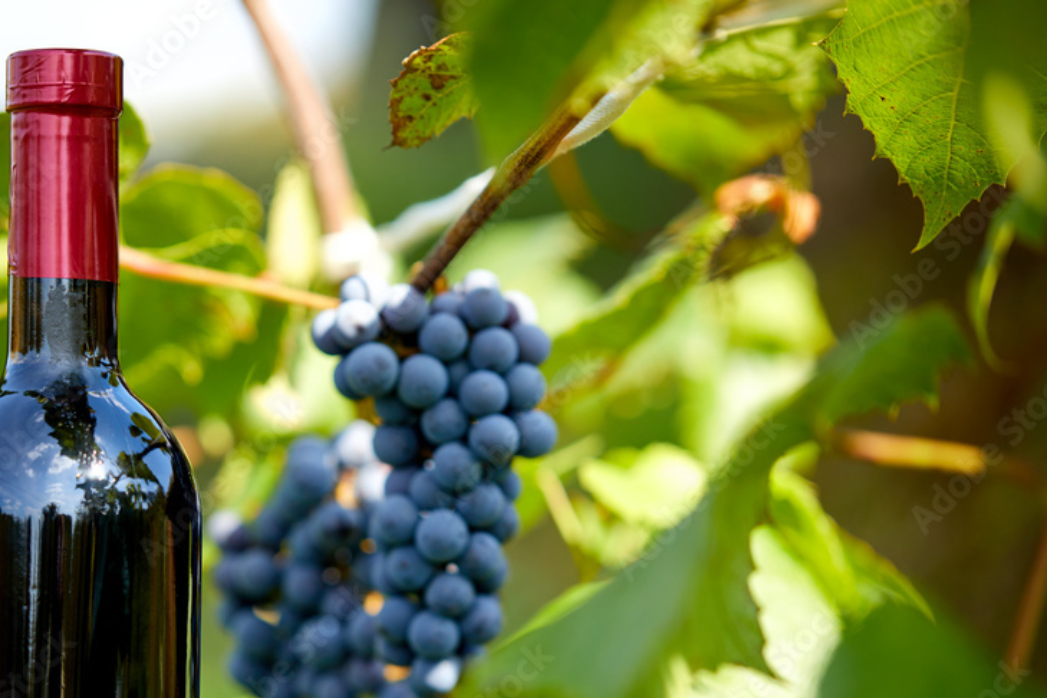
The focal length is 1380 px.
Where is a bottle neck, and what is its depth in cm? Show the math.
Pixel: (62, 234)
Edge pixels: (62, 358), (65, 108)
Apparent size = √((65 − 62)² + (358 − 108)²) = 250 px
Actual size ≈ 6.3 cm
Depth = focal length × actual size / apparent size = 1380 × 6.3 / 250 = 34.8 cm
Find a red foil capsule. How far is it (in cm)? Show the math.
Pixel: (62, 164)
Edge pixels: (62, 276), (65, 49)
Apparent size = √((65 − 62)² + (276 − 49)²) = 227 px
Actual size ≈ 5.7 cm
Depth = focal length × actual size / apparent size = 1380 × 5.7 / 227 = 34.7 cm
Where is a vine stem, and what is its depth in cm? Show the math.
Pixel: (219, 280)
Edge pixels: (118, 257), (339, 303)
Apparent size = √((339 − 118)² + (303 − 257)²) = 226 px
Actual size ≈ 7.2 cm
Depth = focal length × actual size / apparent size = 1380 × 7.2 / 226 = 44.0 cm
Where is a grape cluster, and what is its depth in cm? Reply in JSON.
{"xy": [389, 550], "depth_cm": 42.7}
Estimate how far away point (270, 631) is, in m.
0.509
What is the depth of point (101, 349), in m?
0.364
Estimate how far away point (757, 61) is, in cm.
47.5
